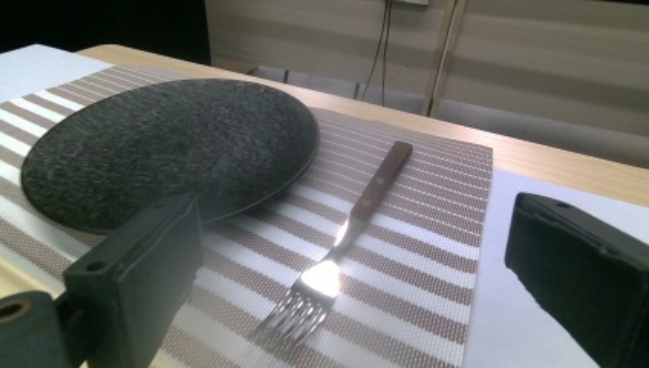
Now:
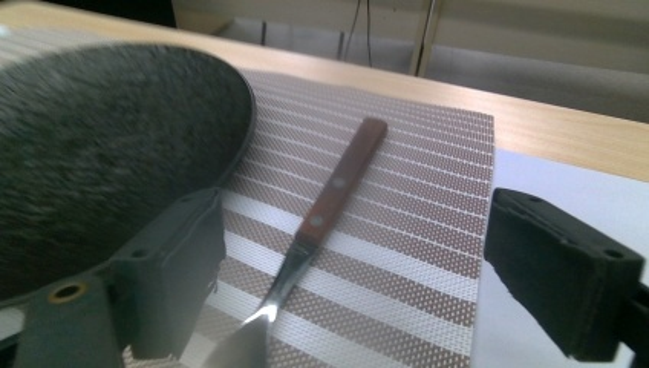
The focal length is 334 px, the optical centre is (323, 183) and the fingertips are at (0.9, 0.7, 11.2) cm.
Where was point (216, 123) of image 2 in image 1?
[288, 137]
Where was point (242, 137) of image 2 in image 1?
[311, 146]
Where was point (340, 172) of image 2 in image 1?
[380, 174]
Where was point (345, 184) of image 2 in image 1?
[384, 182]
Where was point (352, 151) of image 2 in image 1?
[387, 162]
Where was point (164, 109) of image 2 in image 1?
[246, 127]
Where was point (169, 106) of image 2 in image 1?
[249, 125]
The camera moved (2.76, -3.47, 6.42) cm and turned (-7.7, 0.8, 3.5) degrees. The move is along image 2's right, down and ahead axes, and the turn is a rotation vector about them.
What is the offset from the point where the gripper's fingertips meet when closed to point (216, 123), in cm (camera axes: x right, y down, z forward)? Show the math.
Match in image 1: (288, 137)
Lens distortion: small
Without the rotation = (288, 137) rotated by (7.7, -0.8, -3.5) degrees = (278, 92)
Parallax in x = 278 - 216 = 62 px
Pixels from centre = 278 - 323 = -45 px
Depth = (focal length * move right - pixels from centre * move ahead) / parallax = (334 * 2.76 - (-45) * 6.42) / 62 = (921.84 - (-288.9)) / 62 = 1210.74 / 62 = 19.5 cm
Right of the camera = (x - centre x) * depth / focal length = (216 - 323) * 19.5 / 334 = -6.2 cm
Down from the camera = (y - centre y) * depth / focal length = (123 - 183) * 19.5 / 334 = -3.5 cm
From the fingertips = (right, down, depth) - fingertips = (-6.2, -3.5, 19.5) - (0.9, 0.7, 11.2) = (-7.1, -4.2, 8.3) cm
Would the fingertips close on that exact spot? no
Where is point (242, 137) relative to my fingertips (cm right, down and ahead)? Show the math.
Match in image 1: (311, 146)
Lens distortion: small
Without the rotation = (311, 146) rotated by (7.7, -0.8, -3.5) degrees = (302, 101)
Parallax in x = 302 - 242 = 60 px
Pixels from centre = 302 - 323 = -21 px
Depth = (focal length * move right - pixels from centre * move ahead) / parallax = (334 * 2.76 - (-21) * 6.42) / 60 = (921.84 - (-134.82)) / 60 = 1056.66 / 60 = 17.6 cm
Right of the camera = (x - centre x) * depth / focal length = (242 - 323) * 17.6 / 334 = -4.3 cm
Down from the camera = (y - centre y) * depth / focal length = (137 - 183) * 17.6 / 334 = -2.4 cm
From the fingertips = (right, down, depth) - fingertips = (-4.3, -2.4, 17.6) - (0.9, 0.7, 11.2) = (-5.2, -3.1, 6.4) cm
Would the fingertips close on that exact spot? no
